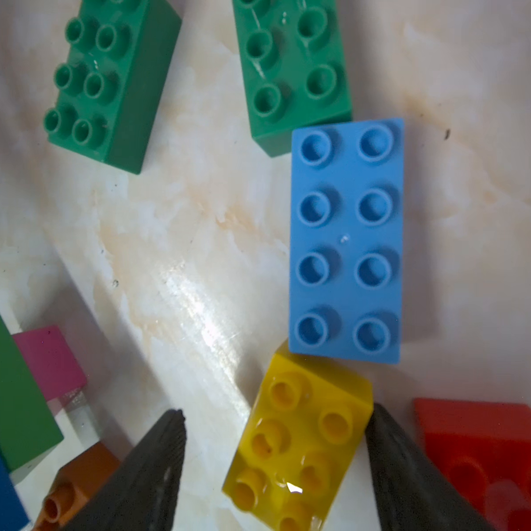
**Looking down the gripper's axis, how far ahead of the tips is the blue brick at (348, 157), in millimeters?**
~28 millimeters.

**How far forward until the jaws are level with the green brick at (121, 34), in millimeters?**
~67 millimeters.

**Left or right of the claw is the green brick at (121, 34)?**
Left.

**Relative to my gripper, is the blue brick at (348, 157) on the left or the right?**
Right.

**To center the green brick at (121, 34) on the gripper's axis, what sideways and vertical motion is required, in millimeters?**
Left by 57 millimeters / up by 107 millimeters.

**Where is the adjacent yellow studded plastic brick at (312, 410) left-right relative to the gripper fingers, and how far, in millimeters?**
Right by 11 millimeters.

